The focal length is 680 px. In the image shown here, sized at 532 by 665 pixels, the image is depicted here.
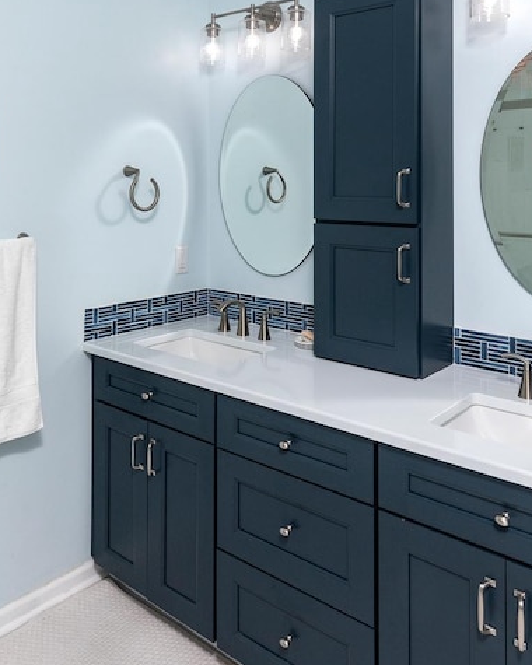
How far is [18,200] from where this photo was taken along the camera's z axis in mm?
2223

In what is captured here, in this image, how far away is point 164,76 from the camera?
265cm

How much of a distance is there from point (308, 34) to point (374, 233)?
0.86 meters

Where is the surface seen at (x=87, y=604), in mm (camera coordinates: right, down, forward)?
(-643, 973, 2491)

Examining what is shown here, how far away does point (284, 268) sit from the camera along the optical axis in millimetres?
2650

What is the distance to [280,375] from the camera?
6.85ft

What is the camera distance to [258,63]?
264 cm

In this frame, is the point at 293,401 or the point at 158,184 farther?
the point at 158,184

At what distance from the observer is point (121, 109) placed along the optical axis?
2501mm

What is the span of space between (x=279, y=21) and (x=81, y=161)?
3.01 ft

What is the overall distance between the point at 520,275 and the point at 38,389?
159 centimetres

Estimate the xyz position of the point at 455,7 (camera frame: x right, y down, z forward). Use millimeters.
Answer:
(589, -1009, 2066)

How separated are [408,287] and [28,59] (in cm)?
144

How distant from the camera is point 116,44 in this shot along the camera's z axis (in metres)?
2.45

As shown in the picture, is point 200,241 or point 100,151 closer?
point 100,151

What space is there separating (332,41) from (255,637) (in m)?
1.83

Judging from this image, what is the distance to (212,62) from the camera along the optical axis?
261 centimetres

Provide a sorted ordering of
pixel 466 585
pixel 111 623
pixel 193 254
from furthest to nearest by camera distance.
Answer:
1. pixel 193 254
2. pixel 111 623
3. pixel 466 585

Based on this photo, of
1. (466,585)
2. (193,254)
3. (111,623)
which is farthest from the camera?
(193,254)

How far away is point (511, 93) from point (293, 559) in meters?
1.48

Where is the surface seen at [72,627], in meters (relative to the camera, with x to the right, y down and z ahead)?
(-0.66, 1.00, 2.36)

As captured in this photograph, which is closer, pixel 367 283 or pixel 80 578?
pixel 367 283

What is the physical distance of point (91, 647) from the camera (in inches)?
89.1
